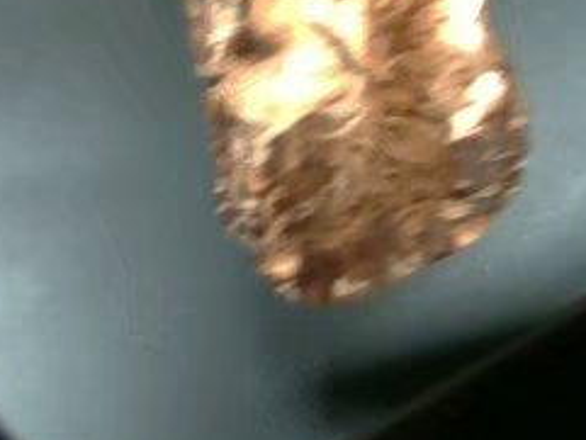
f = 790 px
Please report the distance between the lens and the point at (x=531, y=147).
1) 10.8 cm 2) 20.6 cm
1

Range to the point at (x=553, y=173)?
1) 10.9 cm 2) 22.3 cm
1

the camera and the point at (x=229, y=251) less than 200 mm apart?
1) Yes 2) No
1

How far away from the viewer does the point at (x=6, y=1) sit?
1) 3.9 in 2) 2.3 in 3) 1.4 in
1

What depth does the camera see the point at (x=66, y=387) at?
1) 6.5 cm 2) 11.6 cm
2

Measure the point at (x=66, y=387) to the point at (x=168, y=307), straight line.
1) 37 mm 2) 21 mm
2

